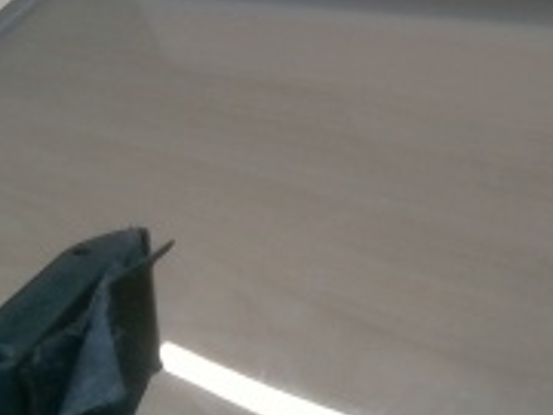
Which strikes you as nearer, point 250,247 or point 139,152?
point 250,247

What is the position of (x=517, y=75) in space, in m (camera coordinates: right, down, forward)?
(0.079, -0.044, 0.213)

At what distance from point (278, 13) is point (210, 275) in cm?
13.1

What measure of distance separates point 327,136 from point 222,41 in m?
0.082

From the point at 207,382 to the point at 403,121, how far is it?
0.103 m

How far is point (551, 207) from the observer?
17.6cm

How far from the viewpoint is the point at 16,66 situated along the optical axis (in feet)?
1.030

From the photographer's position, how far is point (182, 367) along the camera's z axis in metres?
0.179

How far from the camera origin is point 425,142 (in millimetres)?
206

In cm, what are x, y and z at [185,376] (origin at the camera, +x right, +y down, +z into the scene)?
(-2.3, 4.4, 17.7)

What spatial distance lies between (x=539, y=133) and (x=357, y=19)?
96 mm

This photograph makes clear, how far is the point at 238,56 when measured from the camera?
0.267 m

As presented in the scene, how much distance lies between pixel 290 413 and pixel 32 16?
261mm

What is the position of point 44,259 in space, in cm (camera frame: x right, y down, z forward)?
(-7.4, 1.7, 22.2)

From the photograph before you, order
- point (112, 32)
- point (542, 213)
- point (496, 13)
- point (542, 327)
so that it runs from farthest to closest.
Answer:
point (112, 32) → point (496, 13) → point (542, 213) → point (542, 327)

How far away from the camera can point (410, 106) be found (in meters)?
0.219

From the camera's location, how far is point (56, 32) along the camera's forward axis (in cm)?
32.3

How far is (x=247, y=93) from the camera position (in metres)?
0.249

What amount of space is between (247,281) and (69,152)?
10.5 centimetres

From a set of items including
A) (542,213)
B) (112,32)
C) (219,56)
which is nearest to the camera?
(542,213)

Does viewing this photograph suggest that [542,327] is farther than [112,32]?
No

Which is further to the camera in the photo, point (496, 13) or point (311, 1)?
point (311, 1)

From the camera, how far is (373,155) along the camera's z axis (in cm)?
20.9
